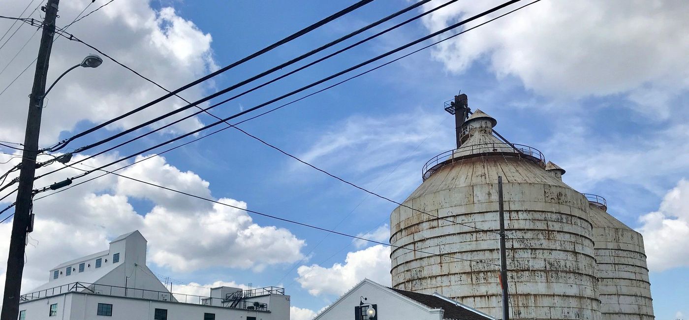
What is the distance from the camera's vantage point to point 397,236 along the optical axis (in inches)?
1759

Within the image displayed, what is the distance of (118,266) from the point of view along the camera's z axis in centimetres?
5038

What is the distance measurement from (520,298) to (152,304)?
27.5 metres

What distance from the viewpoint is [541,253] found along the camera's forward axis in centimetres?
3831

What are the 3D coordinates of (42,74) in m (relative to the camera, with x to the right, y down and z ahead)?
(-8.56, -2.44, 16.67)

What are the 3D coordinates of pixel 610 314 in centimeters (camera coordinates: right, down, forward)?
(2311, 1338, 5097)

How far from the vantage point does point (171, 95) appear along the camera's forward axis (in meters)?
13.5

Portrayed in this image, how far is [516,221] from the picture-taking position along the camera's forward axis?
129 ft

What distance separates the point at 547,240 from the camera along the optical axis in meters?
38.8

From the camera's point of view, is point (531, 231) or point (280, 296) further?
point (280, 296)

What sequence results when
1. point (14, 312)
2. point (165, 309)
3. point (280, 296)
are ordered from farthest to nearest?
point (280, 296)
point (165, 309)
point (14, 312)

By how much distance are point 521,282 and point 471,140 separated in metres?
14.8

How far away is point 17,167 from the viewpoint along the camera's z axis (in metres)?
16.0

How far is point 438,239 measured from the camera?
40.4 meters

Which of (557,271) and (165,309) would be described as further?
(165,309)

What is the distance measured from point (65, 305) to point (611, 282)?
44.5 m

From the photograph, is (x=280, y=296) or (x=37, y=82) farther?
(x=280, y=296)

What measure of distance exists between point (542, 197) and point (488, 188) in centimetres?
374

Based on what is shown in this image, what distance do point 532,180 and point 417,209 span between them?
843 cm

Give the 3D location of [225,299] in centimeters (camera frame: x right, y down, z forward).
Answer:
(-1117, 1301, 5500)

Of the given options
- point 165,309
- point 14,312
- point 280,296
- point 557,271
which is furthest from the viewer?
point 280,296

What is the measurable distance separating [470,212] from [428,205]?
10.9ft

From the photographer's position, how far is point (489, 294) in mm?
37469
